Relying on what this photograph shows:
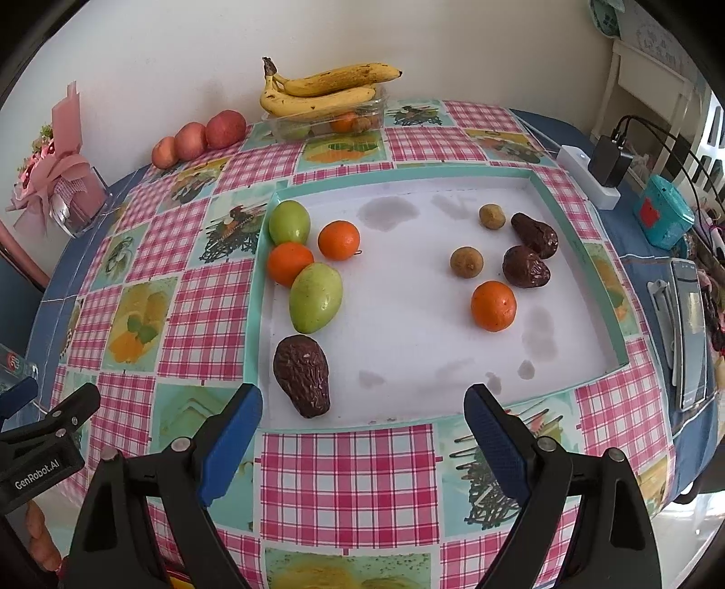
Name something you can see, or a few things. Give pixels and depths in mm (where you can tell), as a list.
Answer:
- dark avocado (302, 374): 172 mm
- power strip (589, 177)

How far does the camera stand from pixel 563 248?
220 mm

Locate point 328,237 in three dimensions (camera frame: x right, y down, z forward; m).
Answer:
(-0.027, -0.061, 0.223)

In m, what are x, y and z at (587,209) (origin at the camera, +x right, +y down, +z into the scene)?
(0.286, -0.129, 0.247)

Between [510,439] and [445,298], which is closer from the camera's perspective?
[510,439]

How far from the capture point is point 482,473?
15.3 centimetres

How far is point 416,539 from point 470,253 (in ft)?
0.704

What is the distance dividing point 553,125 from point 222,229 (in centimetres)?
62.5

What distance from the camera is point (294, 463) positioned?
0.171m

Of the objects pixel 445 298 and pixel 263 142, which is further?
pixel 263 142

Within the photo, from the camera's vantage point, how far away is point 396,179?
26.4cm

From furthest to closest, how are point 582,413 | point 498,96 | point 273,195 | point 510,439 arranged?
point 498,96 > point 273,195 > point 582,413 > point 510,439

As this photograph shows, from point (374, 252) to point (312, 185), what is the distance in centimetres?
10.1

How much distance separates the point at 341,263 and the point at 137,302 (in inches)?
10.18

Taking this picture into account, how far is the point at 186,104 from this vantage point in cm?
37.3

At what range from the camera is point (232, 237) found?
28.2 centimetres

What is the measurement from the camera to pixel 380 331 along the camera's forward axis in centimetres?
20.9

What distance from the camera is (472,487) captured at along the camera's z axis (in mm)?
149
